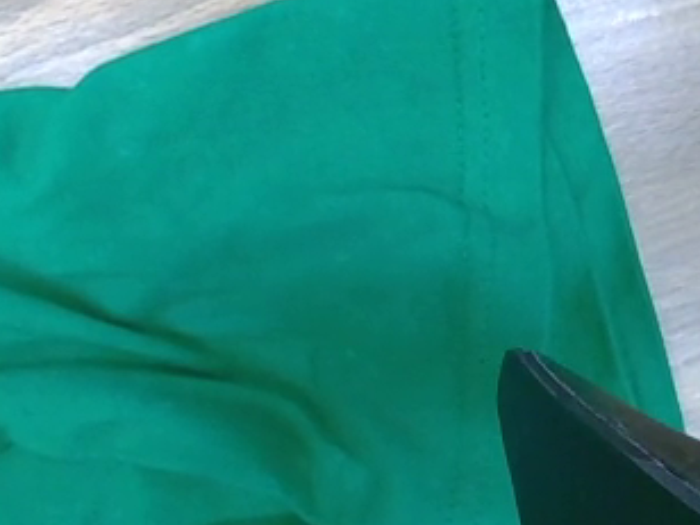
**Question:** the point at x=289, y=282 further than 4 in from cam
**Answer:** yes

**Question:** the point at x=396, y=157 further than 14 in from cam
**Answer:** no

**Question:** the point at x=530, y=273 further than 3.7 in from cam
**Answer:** yes

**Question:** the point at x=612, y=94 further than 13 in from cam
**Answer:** no

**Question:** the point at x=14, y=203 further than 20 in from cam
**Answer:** no

